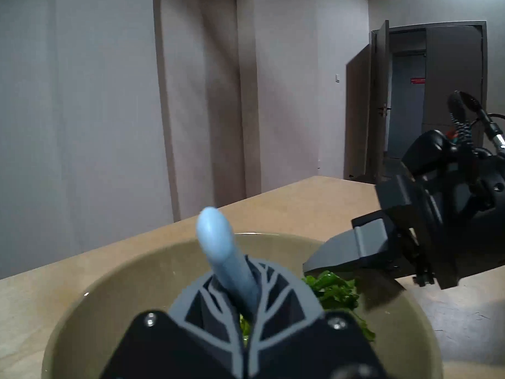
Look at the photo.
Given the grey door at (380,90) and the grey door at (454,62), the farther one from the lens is the grey door at (380,90).
